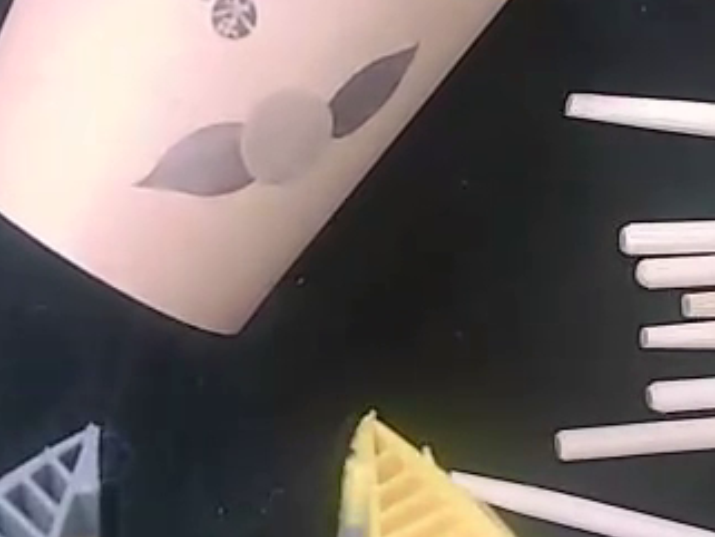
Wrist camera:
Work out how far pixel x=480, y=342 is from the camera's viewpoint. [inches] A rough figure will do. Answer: 7 in
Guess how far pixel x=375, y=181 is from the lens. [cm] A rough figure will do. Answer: 19 cm
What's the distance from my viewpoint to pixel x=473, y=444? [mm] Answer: 187 mm
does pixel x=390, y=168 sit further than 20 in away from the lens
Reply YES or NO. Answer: NO
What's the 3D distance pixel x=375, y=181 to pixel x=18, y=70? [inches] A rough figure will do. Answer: 3 in
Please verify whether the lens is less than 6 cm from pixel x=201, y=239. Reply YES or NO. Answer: NO
